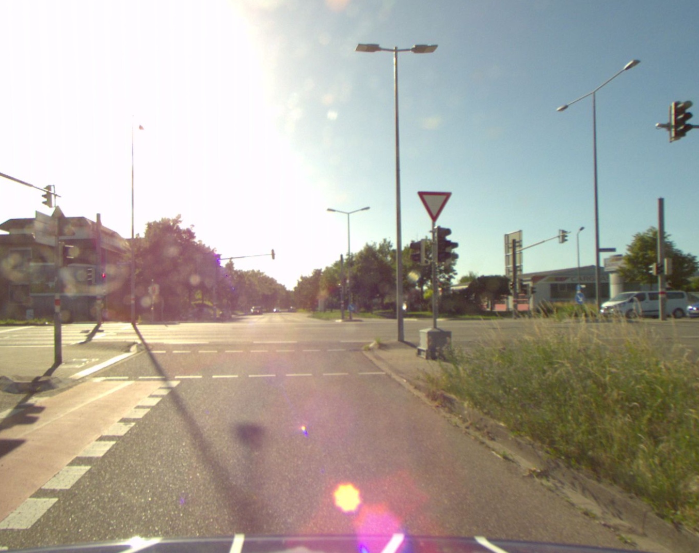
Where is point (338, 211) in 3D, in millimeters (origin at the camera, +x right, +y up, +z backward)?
(-1288, 4989, -37710)

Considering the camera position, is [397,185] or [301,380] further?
[397,185]

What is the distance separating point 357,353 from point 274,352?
7.68 feet

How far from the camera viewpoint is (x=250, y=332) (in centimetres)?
1956

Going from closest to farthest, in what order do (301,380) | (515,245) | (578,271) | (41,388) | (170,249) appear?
(41,388)
(301,380)
(515,245)
(170,249)
(578,271)

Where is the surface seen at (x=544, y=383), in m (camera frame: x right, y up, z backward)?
(2.07, -1.22, -5.87)

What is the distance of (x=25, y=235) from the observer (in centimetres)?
4432

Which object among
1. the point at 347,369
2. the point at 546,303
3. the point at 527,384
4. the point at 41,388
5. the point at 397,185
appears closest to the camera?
the point at 527,384

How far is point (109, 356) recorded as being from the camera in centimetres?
1143

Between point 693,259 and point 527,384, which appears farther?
point 693,259

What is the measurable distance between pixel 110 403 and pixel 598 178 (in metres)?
27.3

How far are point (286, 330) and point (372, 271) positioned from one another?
44533mm

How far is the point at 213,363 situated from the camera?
35.5ft

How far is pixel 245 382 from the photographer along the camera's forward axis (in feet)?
28.5

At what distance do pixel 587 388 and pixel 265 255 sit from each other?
1354 inches

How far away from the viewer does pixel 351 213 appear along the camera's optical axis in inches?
1490

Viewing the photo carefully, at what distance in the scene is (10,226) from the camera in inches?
1959

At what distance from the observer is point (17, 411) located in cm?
592

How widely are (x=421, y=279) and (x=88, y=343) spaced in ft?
183

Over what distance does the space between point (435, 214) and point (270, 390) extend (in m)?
6.04

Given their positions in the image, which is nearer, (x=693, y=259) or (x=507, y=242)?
(x=507, y=242)

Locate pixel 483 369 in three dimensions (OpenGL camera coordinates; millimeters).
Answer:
(1729, -1287, -7022)

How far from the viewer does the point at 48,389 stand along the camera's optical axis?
7.00m
